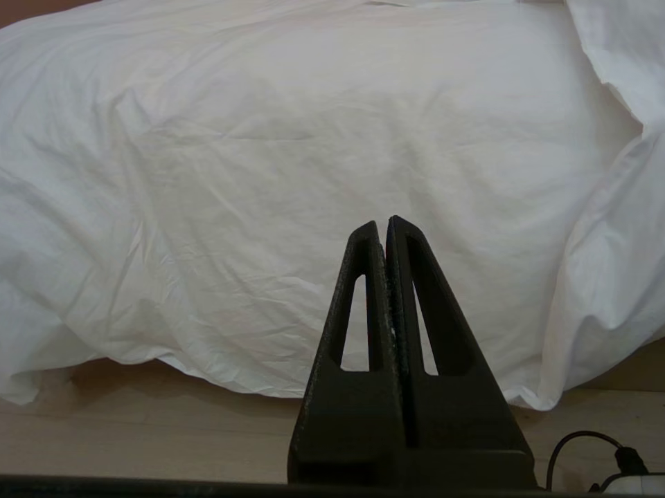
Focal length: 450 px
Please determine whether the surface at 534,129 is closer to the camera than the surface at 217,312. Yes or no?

yes

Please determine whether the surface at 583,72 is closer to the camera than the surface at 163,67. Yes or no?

yes

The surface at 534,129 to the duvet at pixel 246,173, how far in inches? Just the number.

12.3

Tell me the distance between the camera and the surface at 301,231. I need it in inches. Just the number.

20.4

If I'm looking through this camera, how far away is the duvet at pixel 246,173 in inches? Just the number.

20.4

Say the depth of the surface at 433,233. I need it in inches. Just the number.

19.0

